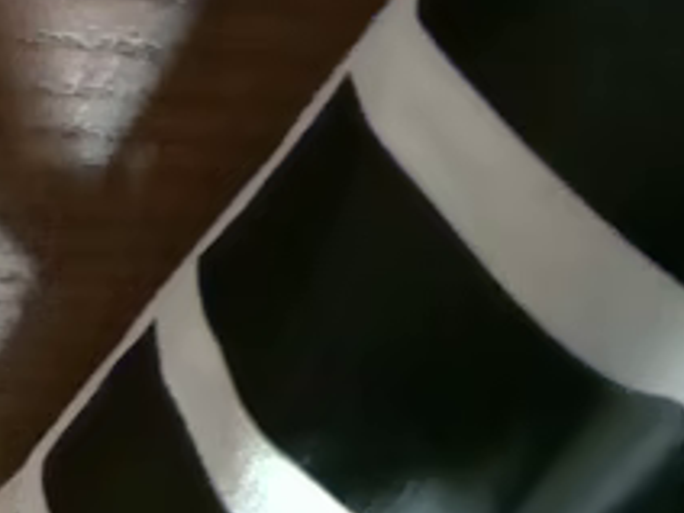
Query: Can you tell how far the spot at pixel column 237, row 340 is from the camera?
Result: 3.8 in.
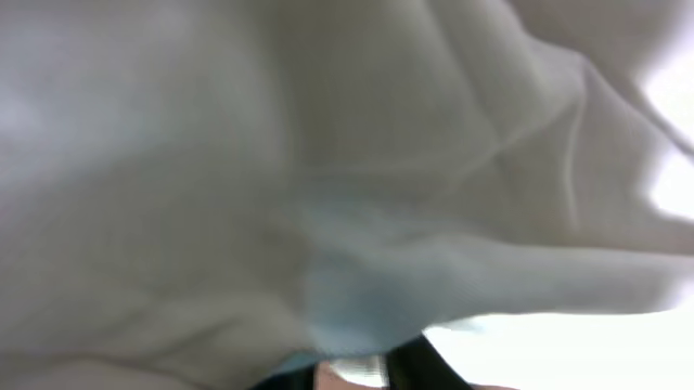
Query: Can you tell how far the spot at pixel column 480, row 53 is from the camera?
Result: 3.4 in.
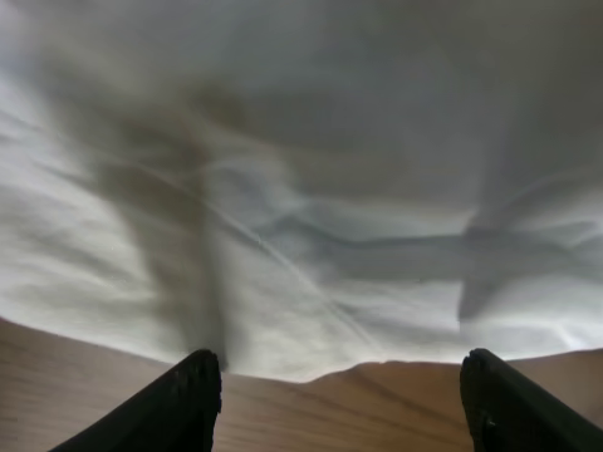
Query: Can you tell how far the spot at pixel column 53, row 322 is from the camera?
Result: 6.1 in.
